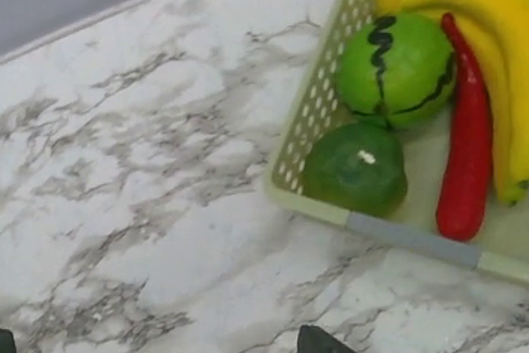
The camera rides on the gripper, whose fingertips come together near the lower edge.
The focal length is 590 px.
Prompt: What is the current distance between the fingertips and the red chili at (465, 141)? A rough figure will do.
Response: I'd put it at 35 centimetres.

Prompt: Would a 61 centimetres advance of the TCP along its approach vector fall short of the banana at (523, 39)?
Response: no

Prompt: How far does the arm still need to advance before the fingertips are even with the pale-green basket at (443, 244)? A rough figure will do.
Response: 15 centimetres ahead.

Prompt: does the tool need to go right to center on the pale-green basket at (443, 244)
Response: yes

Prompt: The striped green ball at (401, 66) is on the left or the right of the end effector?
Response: Right!

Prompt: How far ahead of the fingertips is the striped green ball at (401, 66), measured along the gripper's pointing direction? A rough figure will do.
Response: About 27 centimetres, forward only.

